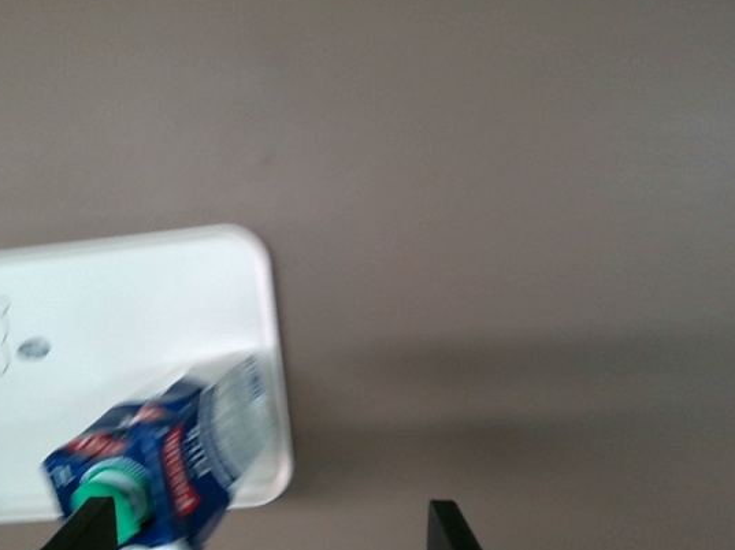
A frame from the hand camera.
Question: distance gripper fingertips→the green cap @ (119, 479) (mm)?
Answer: 92 millimeters.

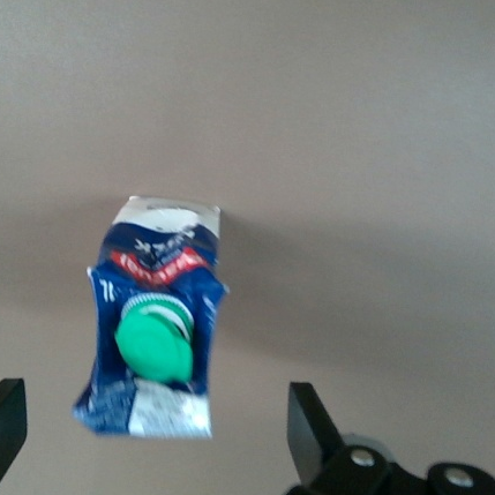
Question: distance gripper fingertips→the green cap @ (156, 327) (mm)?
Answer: 25 millimeters.

